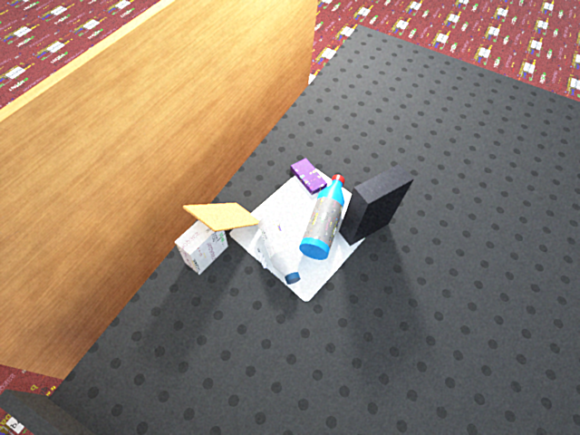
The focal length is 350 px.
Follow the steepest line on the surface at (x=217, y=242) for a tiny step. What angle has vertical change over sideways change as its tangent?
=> 90°.
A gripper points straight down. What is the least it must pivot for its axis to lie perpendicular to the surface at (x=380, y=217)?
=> 90°.
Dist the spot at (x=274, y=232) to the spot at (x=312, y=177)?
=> 20.3 cm.
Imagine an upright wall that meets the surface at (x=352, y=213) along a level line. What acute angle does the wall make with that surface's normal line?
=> 90°.
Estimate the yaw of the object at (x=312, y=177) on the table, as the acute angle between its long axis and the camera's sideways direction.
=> 56°.
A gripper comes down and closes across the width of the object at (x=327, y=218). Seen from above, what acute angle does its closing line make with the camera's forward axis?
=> 71°.
